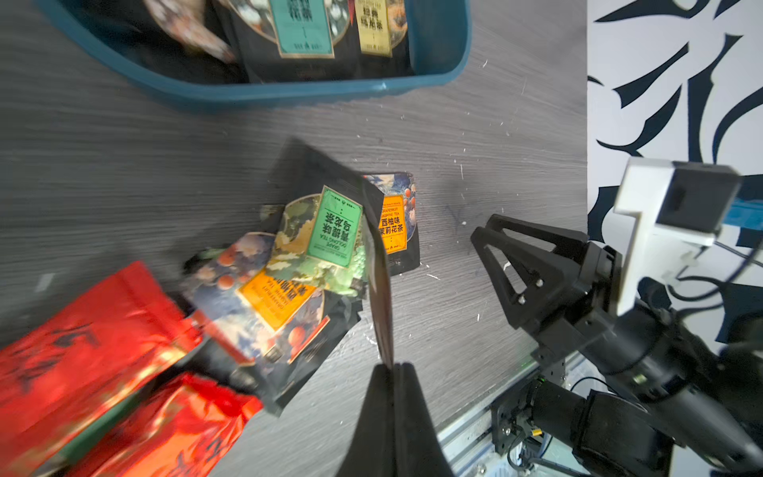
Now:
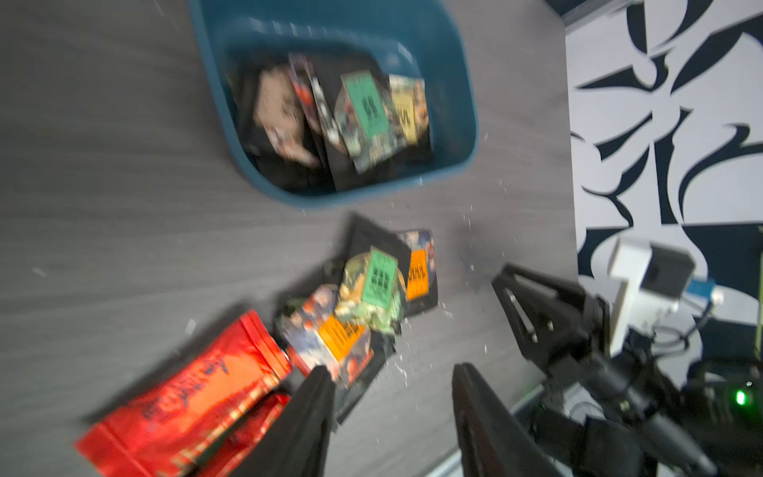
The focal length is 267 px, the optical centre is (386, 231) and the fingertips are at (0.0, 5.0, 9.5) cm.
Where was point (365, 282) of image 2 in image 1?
[314, 230]
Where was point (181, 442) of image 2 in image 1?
[25, 439]
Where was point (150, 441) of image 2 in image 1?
out of view
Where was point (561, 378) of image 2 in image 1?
[554, 347]
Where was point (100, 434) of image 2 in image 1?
out of view
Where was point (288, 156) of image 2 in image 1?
[185, 39]
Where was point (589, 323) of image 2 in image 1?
[590, 276]
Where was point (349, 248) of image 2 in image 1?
[295, 187]
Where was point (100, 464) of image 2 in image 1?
out of view
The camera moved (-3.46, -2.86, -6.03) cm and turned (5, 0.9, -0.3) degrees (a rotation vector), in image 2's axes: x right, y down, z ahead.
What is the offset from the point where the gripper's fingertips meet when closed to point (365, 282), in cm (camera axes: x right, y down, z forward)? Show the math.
Same point in image 1: (314, 230)
Lens distortion: small
Corrected for the turn = (314, 230) rotated by (-5, -0.9, 0.3) degrees = (309, 253)
Shift in x = 309 - 365 = -56 px
Pixels from centre = 309 - 386 = -77 px
Depth = (focal length × move right - pixels from centre × move ahead) / shift = (267 × (-3.46) - (-77) × (-6.03)) / (-56) = (-923.82 - 464.31) / (-56) = -1388.13 / (-56) = 24.8 cm
Right of the camera ≈ -1.9 cm
Down from the camera ≈ 4.4 cm
Offset = (right, down, depth) - fingertips = (-1.9, 4.4, 24.8) - (0.0, 5.0, 9.5) = (-1.9, -0.6, 15.3) cm
Would closing now pinch that exact spot? no
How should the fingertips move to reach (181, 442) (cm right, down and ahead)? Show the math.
Same point in image 1: (25, 439)
Lens distortion: small
Corrected for the turn = (25, 439) rotated by (-5, -0.9, 0.3) degrees = (-18, 483)
Shift in x = -18 - 181 = -199 px
Pixels from centre = -18 - 386 = -404 px
Depth = (focal length × move right - pixels from centre × move ahead) / shift = (267 × (-3.46) - (-404) × (-6.03)) / (-199) = (-923.82 - 2436.12) / (-199) = -3359.94 / (-199) = 16.9 cm
Right of the camera ≈ -13.0 cm
Down from the camera ≈ 12.5 cm
Offset = (right, down, depth) - fingertips = (-13.0, 12.5, 16.9) - (0.0, 5.0, 9.5) = (-13.0, 7.5, 7.4) cm
Would closing now pinch that exact spot? no
